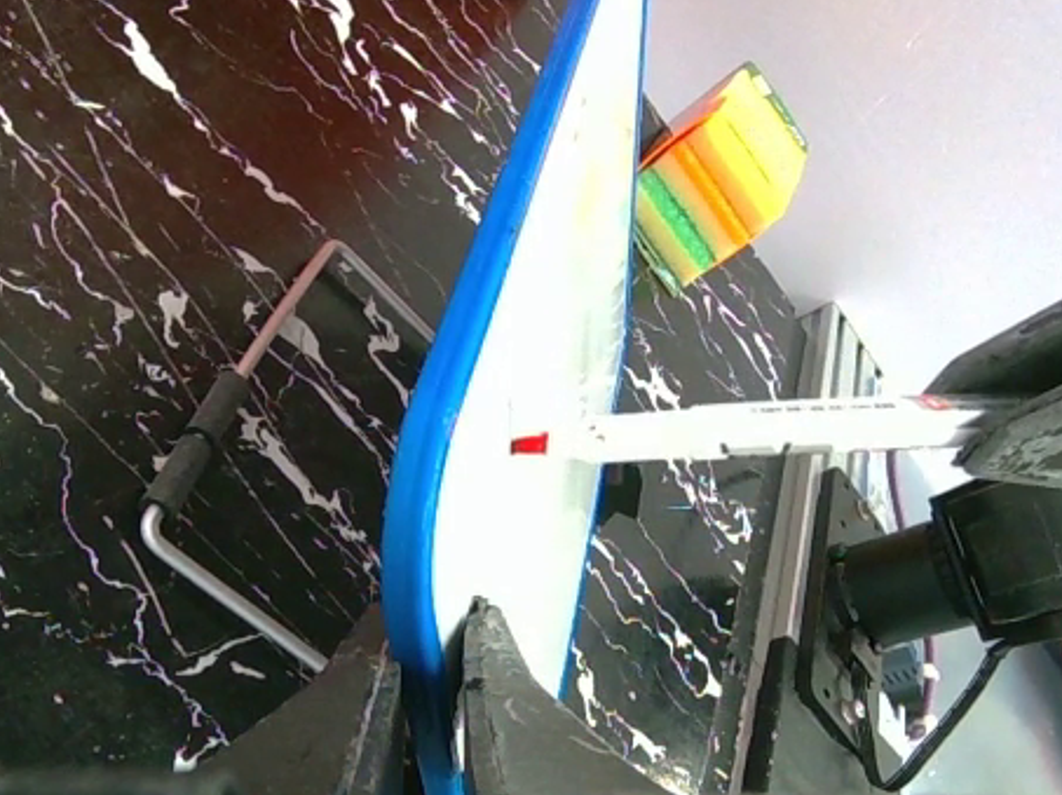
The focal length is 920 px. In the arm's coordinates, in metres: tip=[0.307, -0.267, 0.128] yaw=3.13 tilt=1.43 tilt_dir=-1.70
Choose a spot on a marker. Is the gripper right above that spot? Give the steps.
Marker: pixel (849, 420)
Going straight down, the gripper lands at: (427, 629)
Gap right in the image ≈ 0.059 m
Gap up in the image ≈ 0.042 m
Image right, in the arm's axes = (cos(yaw), sin(yaw)) = (cos(3.13), sin(3.13)) = (-1.000, 0.012)
Image up, in the arm's axes = (-sin(yaw), cos(yaw)) = (-0.012, -1.000)
Move = gap right * image right + gap up * image up = 0.059 * (-1.000, 0.012) + 0.042 * (-0.012, -1.000) = (-0.060, -0.041) m
New position = tip + move = (0.307, -0.267) + (-0.060, -0.041) = (0.247, -0.308) m
Distance to move = sqrt((-0.060)^2 + (-0.041)^2) = 0.073 m
Lined up (within 0.02 m)? 0.073 >= 0.02, so no
